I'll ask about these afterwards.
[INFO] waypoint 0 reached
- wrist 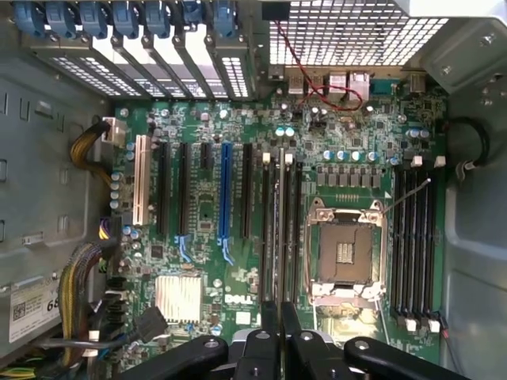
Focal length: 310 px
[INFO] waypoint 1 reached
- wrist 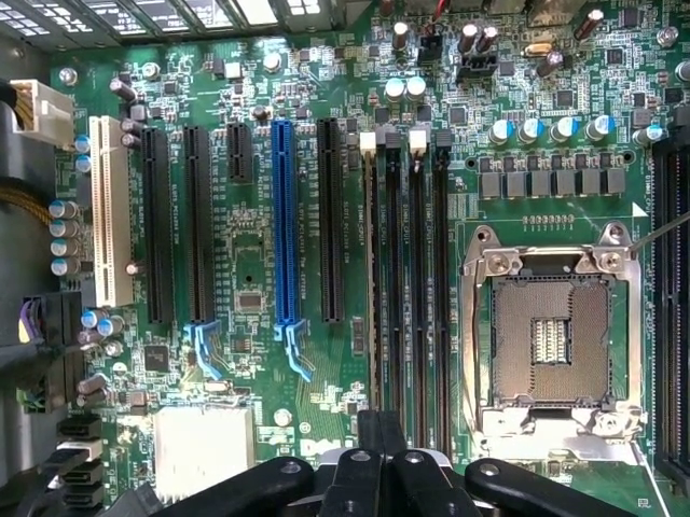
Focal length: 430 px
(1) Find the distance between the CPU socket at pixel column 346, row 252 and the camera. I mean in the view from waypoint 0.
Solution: 0.297 m.
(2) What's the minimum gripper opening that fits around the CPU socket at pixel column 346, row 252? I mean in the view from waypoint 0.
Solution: 0.077 m.
